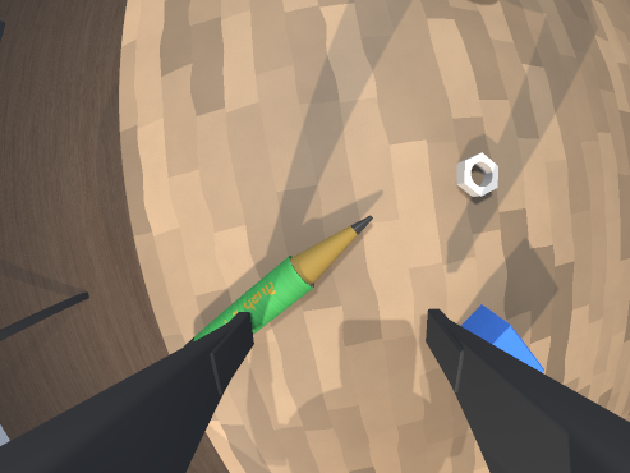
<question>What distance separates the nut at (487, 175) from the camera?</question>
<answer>13.1 cm</answer>
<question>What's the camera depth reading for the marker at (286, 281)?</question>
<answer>13.0 cm</answer>
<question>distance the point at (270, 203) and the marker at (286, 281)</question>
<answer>4.1 cm</answer>
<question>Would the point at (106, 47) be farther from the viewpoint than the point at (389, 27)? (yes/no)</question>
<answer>yes</answer>
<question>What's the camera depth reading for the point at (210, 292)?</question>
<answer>15.3 cm</answer>
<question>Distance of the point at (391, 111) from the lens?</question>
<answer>13.7 cm</answer>
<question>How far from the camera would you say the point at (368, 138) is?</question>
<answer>13.9 cm</answer>
